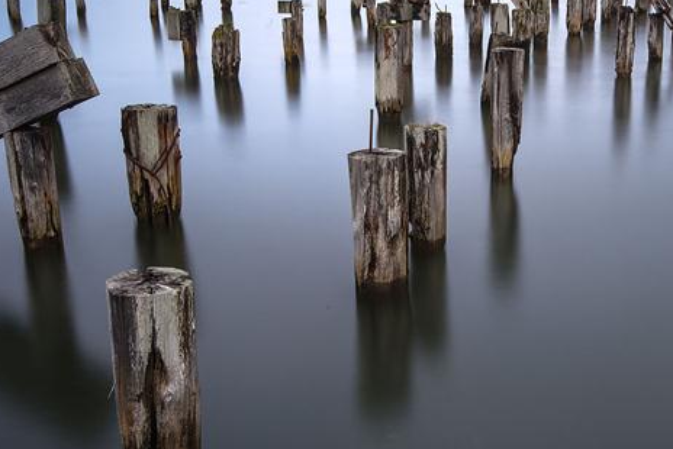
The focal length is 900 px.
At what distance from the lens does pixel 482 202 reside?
697 cm

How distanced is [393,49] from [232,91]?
3588mm

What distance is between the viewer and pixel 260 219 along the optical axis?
6.84 m

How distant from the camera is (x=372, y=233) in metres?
4.89

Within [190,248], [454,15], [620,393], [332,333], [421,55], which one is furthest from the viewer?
[454,15]

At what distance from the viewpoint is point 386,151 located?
491 centimetres

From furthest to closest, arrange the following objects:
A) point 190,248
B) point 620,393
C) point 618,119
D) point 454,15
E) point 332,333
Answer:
point 454,15, point 618,119, point 190,248, point 332,333, point 620,393

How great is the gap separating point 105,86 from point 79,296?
29.0 ft

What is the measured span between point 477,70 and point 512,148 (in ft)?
21.7

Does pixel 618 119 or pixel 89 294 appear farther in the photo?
pixel 618 119

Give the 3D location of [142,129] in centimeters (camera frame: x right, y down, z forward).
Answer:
(-122, -61, 601)

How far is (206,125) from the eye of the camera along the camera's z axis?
10.4 metres

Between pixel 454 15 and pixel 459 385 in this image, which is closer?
pixel 459 385

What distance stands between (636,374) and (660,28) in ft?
35.8

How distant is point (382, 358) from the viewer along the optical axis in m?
4.49

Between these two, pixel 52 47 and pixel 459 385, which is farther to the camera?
pixel 52 47

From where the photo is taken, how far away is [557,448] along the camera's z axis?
3536 millimetres

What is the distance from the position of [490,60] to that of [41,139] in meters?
3.72

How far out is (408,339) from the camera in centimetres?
466

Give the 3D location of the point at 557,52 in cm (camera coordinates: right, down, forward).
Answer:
(390, -304, 1554)

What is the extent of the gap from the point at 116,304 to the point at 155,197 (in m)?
3.67

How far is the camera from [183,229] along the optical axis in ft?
21.7

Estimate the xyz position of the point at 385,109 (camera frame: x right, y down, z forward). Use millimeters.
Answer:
(549, -1271, 9955)
